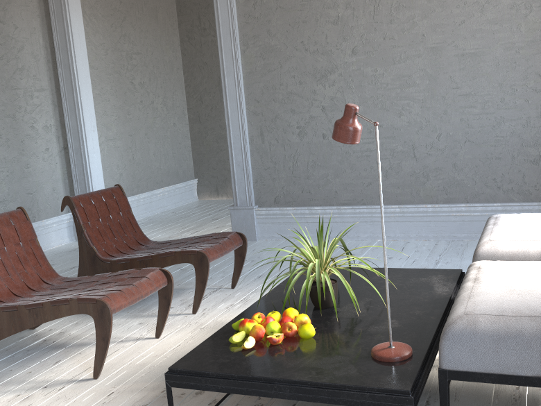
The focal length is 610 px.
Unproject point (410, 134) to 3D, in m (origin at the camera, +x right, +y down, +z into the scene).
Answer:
(1.09, -0.53, 4.75)

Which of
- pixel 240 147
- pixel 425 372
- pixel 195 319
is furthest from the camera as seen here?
pixel 240 147

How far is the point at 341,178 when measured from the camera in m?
5.04

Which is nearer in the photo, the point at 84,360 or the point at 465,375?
the point at 465,375

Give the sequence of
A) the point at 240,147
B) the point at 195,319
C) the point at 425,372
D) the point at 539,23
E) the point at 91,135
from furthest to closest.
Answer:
the point at 91,135 > the point at 240,147 > the point at 539,23 > the point at 195,319 > the point at 425,372

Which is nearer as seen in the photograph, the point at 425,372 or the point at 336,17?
the point at 425,372

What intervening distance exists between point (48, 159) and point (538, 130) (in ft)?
14.3

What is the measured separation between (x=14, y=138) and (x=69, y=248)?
112 centimetres

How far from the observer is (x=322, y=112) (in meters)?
5.01

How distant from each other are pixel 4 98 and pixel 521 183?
4.39 m

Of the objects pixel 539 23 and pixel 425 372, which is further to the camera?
pixel 539 23

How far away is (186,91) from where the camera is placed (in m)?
8.18

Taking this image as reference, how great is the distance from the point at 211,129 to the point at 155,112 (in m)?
0.84

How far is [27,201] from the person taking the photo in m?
5.72

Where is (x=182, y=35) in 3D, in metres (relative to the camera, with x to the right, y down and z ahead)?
(-1.14, -2.18, 8.05)

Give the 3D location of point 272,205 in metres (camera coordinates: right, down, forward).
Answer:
(0.02, 0.02, 5.34)

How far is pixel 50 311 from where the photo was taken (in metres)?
2.85

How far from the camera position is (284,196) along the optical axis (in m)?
5.28

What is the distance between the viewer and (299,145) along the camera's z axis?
16.9 feet

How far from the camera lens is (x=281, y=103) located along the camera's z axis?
5147 millimetres

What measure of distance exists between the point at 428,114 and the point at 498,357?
3.17 metres

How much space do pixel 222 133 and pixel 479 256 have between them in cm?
570

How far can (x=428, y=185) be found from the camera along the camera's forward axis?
188 inches
